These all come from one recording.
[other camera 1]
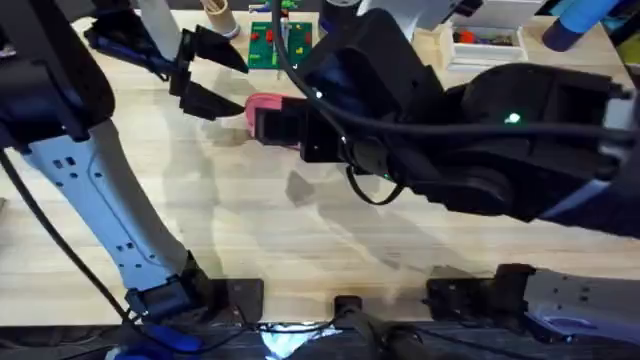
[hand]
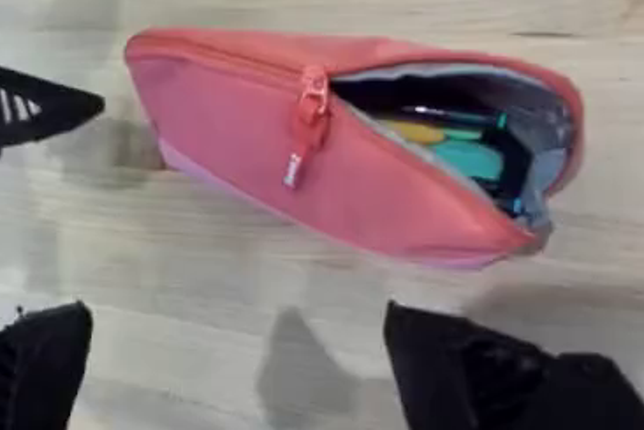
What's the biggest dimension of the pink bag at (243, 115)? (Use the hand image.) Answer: 22.3 cm
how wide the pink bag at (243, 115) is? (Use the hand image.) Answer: 9.8 cm
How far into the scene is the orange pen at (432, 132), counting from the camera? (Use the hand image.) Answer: 31.7 cm
